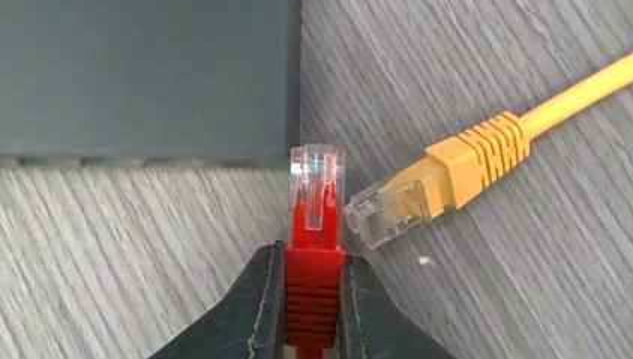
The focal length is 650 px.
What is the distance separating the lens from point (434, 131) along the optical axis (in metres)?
0.155

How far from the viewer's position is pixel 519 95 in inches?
6.06

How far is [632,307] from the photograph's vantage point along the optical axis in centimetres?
14.7

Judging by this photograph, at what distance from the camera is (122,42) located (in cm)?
14.2

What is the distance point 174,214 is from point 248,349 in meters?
0.075

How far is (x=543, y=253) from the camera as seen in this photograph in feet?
0.491

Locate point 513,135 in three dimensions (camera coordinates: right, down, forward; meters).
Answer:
(0.044, -0.010, 0.143)

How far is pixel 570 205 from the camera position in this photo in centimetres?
15.0

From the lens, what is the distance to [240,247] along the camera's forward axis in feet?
0.509

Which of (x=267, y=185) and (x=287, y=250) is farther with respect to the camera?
(x=267, y=185)

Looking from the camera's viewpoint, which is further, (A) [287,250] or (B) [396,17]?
(B) [396,17]

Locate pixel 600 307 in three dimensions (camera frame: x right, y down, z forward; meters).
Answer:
(0.065, 0.029, 0.147)

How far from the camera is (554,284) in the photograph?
149 millimetres

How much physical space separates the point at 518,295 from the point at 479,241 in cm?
1.5

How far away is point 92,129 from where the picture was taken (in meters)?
0.140

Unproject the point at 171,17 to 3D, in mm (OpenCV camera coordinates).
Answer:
(-31, -35, 141)

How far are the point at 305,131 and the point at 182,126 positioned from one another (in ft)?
0.102

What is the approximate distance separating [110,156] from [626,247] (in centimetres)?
11.8

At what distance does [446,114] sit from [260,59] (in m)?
0.047

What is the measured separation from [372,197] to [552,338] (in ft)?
0.175
